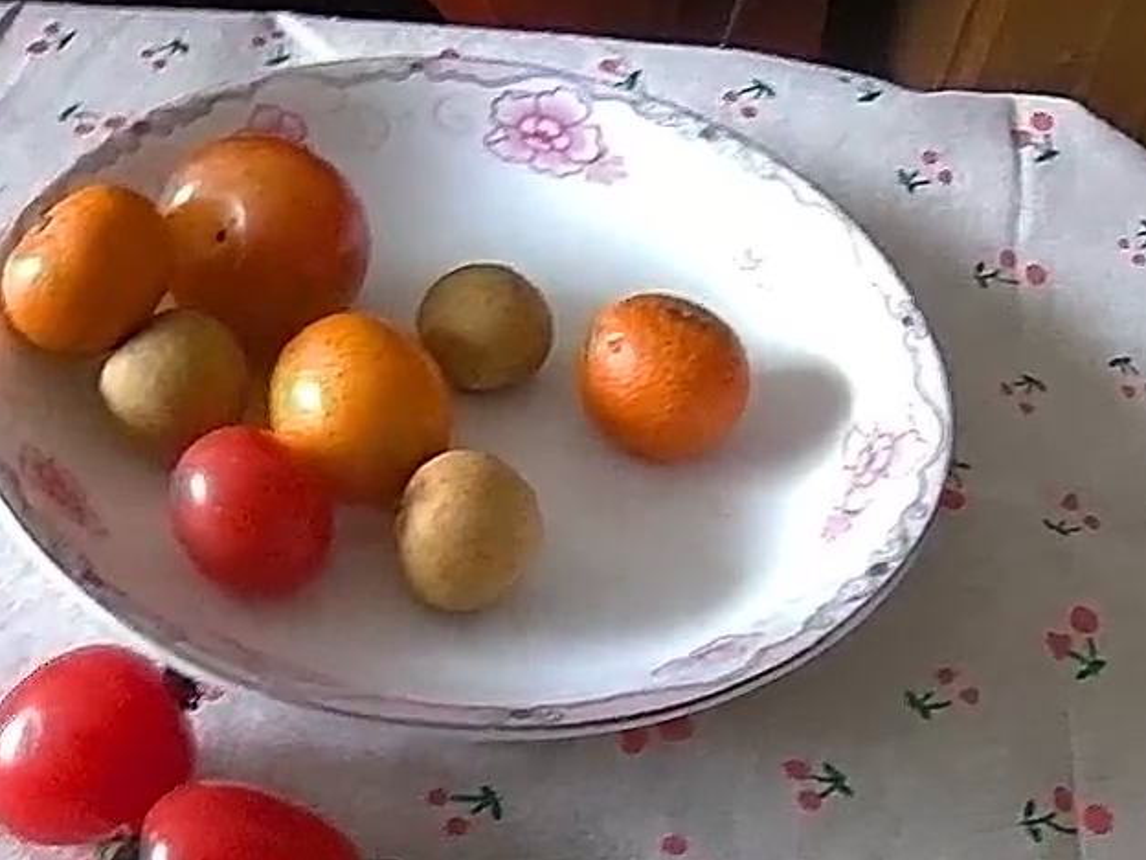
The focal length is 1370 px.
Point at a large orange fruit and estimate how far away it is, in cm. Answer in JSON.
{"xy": [263, 241], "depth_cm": 24.4}
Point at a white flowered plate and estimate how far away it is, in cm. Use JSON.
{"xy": [741, 184], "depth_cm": 29.4}
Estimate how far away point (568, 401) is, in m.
0.273
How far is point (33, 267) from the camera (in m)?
0.224
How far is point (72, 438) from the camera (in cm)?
23.0
